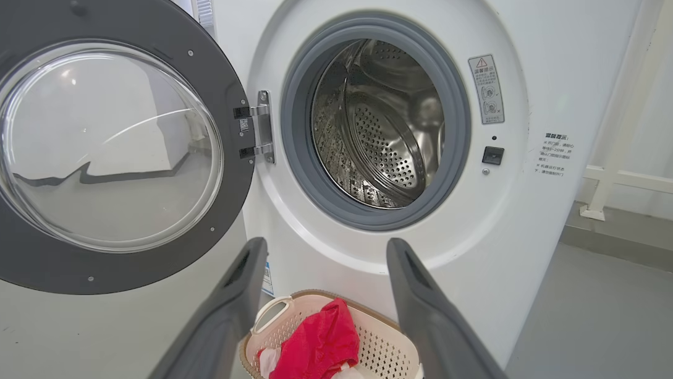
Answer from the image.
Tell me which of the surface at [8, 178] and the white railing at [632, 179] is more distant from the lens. The white railing at [632, 179]
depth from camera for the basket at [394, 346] About 53.2 centimetres
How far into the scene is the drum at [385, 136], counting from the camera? About 77.6 centimetres
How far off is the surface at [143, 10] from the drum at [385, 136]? About 55.5 centimetres
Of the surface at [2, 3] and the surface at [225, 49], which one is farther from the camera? The surface at [225, 49]
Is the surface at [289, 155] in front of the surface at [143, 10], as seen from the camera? No
